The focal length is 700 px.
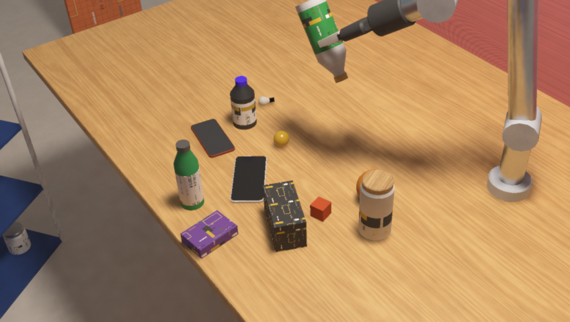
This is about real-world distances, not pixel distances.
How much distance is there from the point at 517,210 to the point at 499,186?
0.213 feet

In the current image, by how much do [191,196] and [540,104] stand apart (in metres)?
0.946

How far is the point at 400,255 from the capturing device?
1441 millimetres

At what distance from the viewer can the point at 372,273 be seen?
1.407m

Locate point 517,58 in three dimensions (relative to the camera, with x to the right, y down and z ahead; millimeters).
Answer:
(450, -198, 1347)

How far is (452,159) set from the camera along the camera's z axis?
5.469ft

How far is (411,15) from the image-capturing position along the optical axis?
1348mm

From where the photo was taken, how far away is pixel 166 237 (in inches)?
105.60

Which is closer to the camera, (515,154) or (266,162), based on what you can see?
(515,154)

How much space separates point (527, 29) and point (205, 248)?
2.516ft

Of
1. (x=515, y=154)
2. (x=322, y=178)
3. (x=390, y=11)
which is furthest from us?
(x=322, y=178)

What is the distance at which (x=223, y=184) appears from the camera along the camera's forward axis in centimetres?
163.1

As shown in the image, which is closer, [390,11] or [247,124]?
[390,11]

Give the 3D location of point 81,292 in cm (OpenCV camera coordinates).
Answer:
(-72.6, 47.2, 248.9)

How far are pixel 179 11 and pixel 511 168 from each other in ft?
4.111

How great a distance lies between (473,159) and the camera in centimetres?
166.4

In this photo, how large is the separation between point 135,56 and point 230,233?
32.71 inches

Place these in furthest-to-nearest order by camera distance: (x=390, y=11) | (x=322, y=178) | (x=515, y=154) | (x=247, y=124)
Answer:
(x=247, y=124) > (x=322, y=178) > (x=515, y=154) > (x=390, y=11)

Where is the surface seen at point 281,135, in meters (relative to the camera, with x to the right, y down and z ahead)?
(-0.009, -0.062, 1.703)

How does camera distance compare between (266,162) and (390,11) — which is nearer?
(390,11)

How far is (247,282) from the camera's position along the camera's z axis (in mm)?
1401

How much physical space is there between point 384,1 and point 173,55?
34.74 inches

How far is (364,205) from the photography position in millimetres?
1419
